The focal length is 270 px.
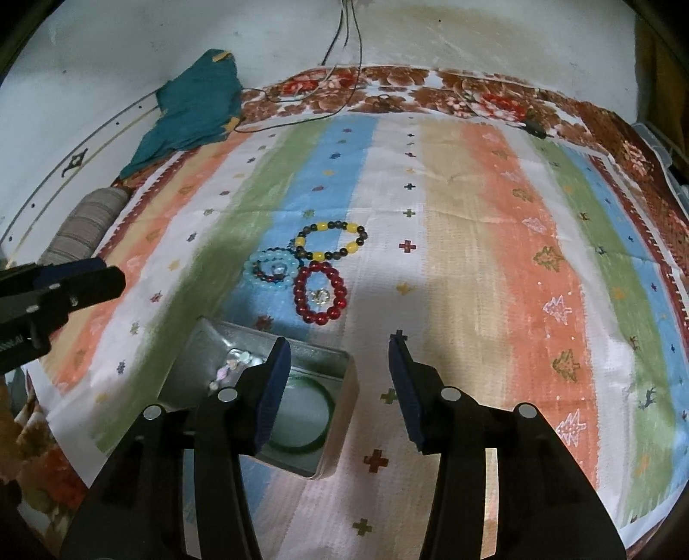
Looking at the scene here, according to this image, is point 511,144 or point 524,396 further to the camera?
point 511,144

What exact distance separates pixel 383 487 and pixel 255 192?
1.487ft

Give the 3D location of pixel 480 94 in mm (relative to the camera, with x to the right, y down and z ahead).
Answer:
(413, -565, 570)

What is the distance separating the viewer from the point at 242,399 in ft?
0.249

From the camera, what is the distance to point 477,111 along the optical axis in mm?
551

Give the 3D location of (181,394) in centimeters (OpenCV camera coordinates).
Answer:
(-13.9, 9.7, 18.1)

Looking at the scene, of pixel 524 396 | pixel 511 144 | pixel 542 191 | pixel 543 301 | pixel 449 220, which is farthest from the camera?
pixel 511 144

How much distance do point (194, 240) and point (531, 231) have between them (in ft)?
1.644

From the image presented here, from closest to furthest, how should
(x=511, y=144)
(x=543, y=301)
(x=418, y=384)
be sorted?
(x=418, y=384), (x=543, y=301), (x=511, y=144)

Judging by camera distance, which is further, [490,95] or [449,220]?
[490,95]

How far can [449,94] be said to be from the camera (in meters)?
0.597

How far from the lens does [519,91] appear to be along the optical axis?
557 mm

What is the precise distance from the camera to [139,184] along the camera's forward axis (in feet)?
1.912

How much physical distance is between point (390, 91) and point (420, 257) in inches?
25.71

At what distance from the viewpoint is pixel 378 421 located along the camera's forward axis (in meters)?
0.194

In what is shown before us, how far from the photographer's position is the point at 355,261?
0.991 feet

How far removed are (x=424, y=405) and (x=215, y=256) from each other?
0.347 m

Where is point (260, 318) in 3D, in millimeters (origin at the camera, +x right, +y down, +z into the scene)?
(-91, 40, 277)

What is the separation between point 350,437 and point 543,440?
170 mm

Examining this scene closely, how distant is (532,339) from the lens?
215mm

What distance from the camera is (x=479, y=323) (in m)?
0.235

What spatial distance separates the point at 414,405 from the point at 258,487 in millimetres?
186
